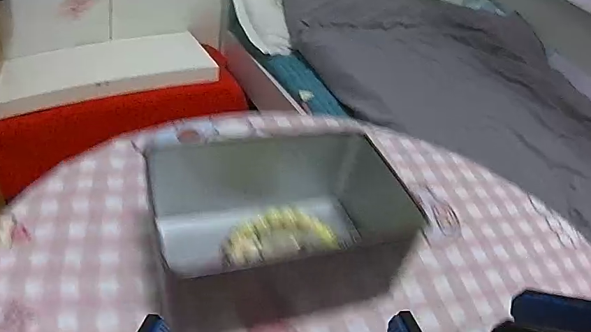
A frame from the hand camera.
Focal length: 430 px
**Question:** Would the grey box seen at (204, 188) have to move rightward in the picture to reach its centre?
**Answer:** Yes.

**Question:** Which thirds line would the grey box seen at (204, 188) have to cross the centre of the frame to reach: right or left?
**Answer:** Right.

